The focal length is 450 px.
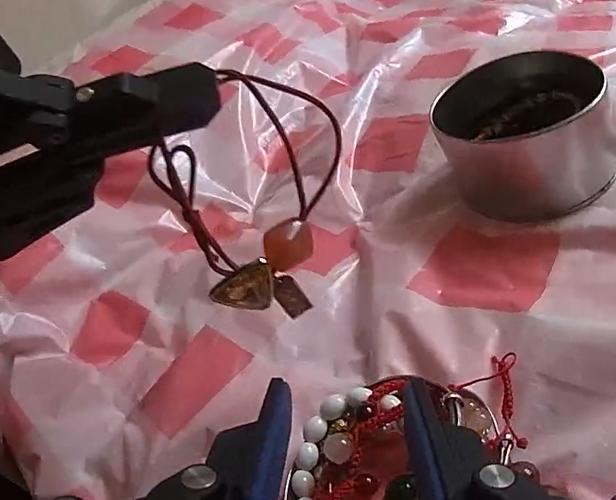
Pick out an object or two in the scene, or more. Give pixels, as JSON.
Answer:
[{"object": "dark red cord necklace", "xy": [265, 203]}]

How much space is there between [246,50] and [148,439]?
383mm

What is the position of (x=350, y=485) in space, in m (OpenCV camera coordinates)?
(0.012, 0.071, 0.122)

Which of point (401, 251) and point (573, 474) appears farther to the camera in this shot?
point (401, 251)

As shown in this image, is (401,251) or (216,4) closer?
(401,251)

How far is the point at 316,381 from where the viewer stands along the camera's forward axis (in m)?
0.17

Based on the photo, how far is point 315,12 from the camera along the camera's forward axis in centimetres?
50.9

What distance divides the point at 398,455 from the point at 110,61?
1.525 ft

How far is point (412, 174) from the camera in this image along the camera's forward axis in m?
0.28

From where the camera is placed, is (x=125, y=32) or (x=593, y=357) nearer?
(x=593, y=357)

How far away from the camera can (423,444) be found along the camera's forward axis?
0.286ft

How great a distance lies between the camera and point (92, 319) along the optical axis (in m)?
0.28

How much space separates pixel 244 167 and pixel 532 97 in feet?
0.77

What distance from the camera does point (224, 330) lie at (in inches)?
8.33

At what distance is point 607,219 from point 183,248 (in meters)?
0.27

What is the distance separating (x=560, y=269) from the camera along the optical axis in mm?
166

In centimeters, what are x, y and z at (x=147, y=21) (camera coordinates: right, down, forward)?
(-19.7, -27.6, 46.9)

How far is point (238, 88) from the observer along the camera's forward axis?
403mm
